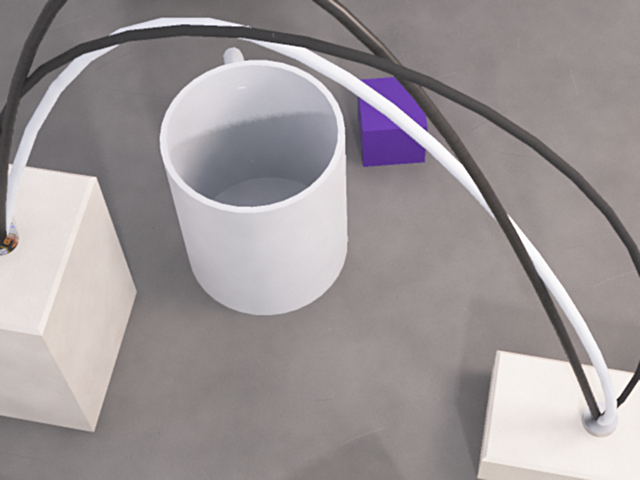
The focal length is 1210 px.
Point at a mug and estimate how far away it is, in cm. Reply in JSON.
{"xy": [256, 162], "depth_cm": 69.2}
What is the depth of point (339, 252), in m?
0.659
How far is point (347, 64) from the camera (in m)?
0.750
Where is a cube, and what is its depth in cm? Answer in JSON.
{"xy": [386, 134], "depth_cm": 68.5}
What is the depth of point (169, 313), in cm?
66.9
